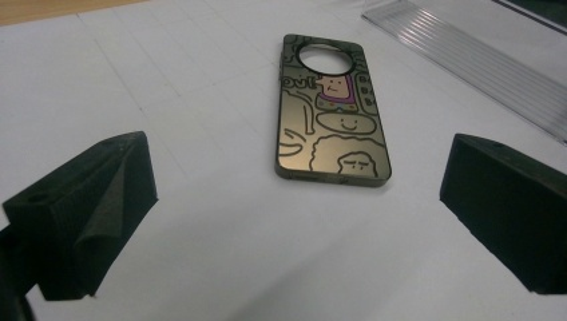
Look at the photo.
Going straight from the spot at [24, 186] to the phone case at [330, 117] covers 19.7 centimeters.
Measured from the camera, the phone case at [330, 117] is 21.8 centimeters away.
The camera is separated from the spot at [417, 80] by 28.0 centimeters.
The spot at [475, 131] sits 24.6 centimeters from the camera.
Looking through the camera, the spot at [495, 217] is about 6.7 centimeters away.
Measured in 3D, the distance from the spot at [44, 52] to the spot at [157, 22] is 9.9 centimeters.
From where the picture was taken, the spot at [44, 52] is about 23.5 centimeters away.
